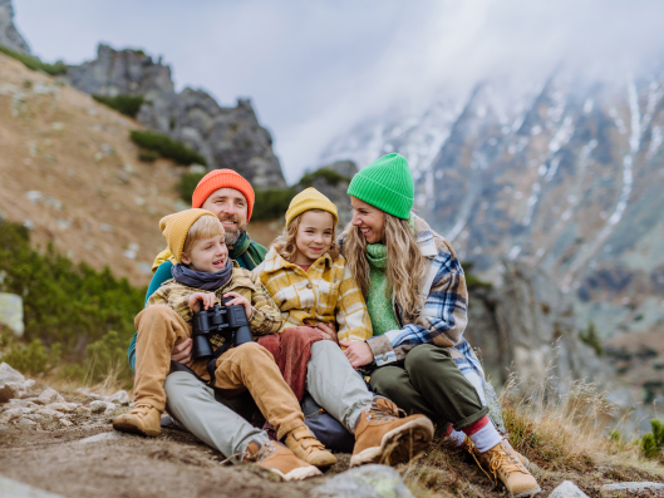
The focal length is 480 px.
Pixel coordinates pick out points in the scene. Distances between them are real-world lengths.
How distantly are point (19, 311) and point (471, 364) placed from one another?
20.7 feet

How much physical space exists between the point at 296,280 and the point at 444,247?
43.1 inches

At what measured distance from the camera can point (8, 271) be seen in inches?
303

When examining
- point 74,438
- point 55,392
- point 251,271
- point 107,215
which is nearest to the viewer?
point 74,438

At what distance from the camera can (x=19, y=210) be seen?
450 inches

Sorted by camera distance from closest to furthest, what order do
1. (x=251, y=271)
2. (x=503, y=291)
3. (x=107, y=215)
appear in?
(x=251, y=271) → (x=107, y=215) → (x=503, y=291)

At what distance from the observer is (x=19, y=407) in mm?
3688

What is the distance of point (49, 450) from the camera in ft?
7.44

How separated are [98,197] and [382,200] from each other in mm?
13802

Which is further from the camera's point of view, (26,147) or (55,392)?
(26,147)

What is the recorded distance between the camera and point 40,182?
553 inches

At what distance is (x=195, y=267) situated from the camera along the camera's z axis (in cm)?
316

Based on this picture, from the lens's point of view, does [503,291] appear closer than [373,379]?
No

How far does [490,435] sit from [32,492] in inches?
95.6

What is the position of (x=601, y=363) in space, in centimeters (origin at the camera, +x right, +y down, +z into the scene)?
(1060, 448, 1883)

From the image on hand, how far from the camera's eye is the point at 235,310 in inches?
112

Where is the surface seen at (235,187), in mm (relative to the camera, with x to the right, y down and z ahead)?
(-783, -499, 3879)

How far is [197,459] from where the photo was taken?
7.47 feet

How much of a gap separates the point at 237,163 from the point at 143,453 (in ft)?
81.9

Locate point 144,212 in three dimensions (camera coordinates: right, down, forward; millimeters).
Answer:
(-5982, -1165, 15299)

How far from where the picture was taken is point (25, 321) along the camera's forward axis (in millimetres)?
6943

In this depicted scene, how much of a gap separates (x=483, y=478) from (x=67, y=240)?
11690mm

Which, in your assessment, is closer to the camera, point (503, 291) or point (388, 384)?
point (388, 384)
